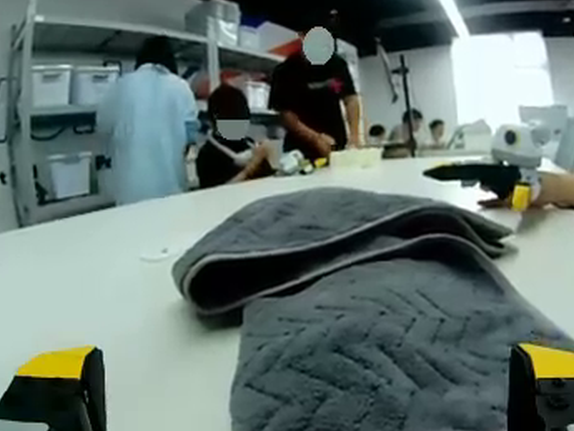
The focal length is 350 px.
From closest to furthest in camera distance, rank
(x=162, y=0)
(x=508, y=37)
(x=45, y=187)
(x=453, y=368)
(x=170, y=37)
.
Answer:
(x=453, y=368) → (x=45, y=187) → (x=170, y=37) → (x=162, y=0) → (x=508, y=37)

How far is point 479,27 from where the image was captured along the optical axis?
463.0cm

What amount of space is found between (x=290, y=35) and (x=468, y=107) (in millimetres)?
3163

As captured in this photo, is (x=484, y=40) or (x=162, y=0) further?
(x=484, y=40)

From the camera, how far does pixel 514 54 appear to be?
449.1cm

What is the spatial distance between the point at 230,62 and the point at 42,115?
6.810 feet

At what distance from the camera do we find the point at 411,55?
558.8cm

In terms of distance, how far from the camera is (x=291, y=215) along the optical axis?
0.940 ft

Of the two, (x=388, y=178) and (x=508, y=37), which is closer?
(x=388, y=178)

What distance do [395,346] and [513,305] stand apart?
0.102 meters

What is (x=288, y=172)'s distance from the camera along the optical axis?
4.944 feet

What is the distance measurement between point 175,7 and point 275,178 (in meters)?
2.713

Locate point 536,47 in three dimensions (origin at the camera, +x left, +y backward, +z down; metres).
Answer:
(-4.071, -4.221, -2.717)

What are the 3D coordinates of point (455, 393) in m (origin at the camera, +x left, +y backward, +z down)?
(-0.067, -0.120, 0.074)

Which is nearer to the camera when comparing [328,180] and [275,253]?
[275,253]

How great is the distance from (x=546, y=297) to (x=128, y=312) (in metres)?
0.327

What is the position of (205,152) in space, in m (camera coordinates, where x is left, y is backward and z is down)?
(0.413, -1.731, -0.316)

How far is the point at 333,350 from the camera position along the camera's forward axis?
0.137 meters

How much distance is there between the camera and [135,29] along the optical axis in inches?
80.50

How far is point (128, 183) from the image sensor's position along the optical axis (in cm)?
142.4

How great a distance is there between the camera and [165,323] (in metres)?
0.245

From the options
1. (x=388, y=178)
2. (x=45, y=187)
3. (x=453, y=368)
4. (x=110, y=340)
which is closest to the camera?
(x=453, y=368)

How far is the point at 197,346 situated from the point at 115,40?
2681 mm
